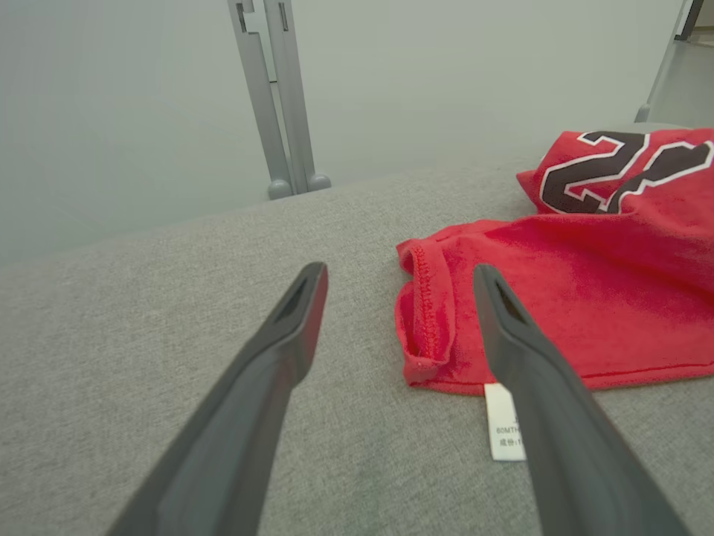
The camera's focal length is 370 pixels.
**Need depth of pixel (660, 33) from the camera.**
72.9 cm

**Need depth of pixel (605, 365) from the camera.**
16.3 cm

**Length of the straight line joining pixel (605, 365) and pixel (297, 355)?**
15.6 cm

